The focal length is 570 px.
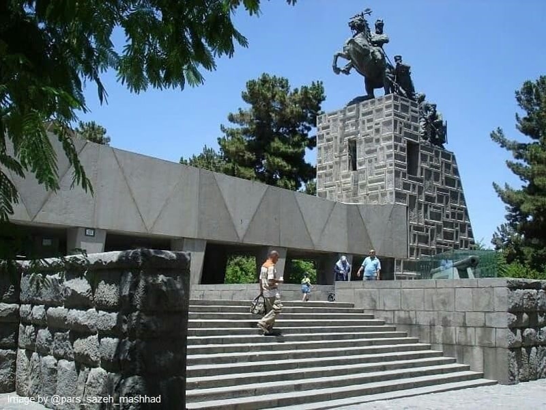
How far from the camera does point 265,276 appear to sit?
9.67 meters

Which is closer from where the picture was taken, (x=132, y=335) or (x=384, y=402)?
(x=132, y=335)

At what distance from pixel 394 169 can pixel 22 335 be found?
65.2ft

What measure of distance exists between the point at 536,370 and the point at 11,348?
9217mm

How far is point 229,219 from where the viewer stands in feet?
62.5

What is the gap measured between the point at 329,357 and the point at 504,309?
134 inches

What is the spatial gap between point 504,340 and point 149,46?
902 cm

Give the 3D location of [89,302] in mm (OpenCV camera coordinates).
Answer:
(-1813, 962, 5663)

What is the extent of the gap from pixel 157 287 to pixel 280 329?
561 centimetres

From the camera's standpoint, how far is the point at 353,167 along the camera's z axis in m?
26.7

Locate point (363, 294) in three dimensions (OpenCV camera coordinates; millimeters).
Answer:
(2088, 2056, 13220)

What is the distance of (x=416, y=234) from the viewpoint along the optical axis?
2533 cm

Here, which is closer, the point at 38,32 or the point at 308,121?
the point at 38,32

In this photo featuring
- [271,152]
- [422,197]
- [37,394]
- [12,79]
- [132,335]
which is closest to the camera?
[12,79]

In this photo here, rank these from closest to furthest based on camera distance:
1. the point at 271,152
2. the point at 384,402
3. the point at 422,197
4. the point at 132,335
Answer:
the point at 132,335 < the point at 384,402 < the point at 422,197 < the point at 271,152

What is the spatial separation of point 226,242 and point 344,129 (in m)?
10.6

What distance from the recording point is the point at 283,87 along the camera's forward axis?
3741 centimetres

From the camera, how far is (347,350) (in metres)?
10.2

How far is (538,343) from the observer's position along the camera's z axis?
36.5 ft

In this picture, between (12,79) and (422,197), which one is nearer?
(12,79)

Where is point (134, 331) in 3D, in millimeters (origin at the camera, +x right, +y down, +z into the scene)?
(-1199, 1087, 4941)

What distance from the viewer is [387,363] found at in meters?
10.1

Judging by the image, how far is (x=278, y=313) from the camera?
32.2ft
